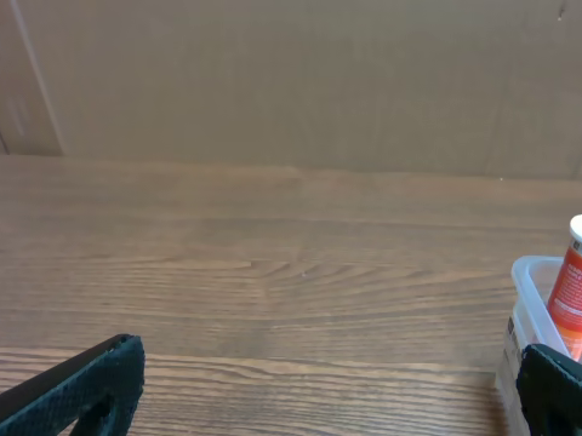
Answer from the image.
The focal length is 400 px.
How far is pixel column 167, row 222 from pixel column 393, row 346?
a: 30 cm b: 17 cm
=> a
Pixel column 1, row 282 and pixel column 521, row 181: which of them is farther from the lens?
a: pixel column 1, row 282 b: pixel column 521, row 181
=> b
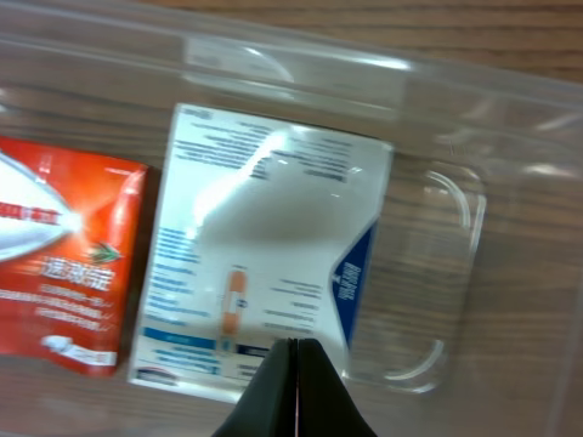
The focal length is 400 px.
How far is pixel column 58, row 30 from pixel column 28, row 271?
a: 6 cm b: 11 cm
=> b
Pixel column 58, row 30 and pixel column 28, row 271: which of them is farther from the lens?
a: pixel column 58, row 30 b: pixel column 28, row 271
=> a
